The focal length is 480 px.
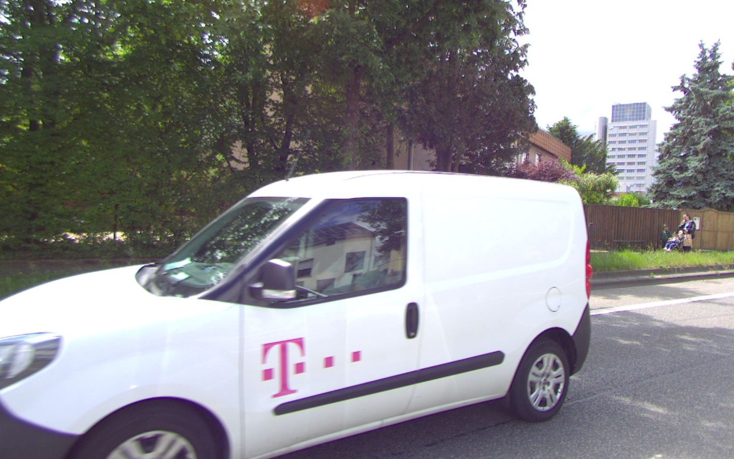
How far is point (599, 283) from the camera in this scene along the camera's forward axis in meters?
3.91

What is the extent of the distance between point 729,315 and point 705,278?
564 cm

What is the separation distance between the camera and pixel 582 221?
386 centimetres

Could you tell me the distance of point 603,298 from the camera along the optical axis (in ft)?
13.0

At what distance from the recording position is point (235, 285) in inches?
117

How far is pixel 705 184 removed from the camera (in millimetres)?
24247

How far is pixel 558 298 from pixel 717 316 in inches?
229

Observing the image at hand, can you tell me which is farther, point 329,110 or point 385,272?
point 329,110

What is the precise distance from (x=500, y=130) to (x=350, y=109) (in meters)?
6.34

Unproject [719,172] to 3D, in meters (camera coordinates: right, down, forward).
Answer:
(18.20, -2.82, 24.38)

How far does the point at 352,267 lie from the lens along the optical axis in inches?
114

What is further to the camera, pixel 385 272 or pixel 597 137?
pixel 597 137

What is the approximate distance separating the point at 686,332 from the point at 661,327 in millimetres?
307

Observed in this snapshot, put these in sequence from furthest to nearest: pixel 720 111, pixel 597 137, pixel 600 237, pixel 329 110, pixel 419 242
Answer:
pixel 597 137 → pixel 720 111 → pixel 329 110 → pixel 600 237 → pixel 419 242

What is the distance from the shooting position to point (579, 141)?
127 ft

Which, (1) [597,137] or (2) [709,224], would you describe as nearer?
(2) [709,224]

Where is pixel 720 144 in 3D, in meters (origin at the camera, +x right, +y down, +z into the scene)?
(18.26, -4.21, 24.35)

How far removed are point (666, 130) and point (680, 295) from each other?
67.9 ft

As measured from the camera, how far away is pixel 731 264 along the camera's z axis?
14728mm

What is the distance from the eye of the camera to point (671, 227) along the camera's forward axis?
58.4 ft

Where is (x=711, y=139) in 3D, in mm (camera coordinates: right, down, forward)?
(18139, -4554, 24878)

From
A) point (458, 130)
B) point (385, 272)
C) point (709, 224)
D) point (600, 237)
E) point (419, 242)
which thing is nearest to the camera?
point (385, 272)

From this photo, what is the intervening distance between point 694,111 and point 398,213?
29.8 meters
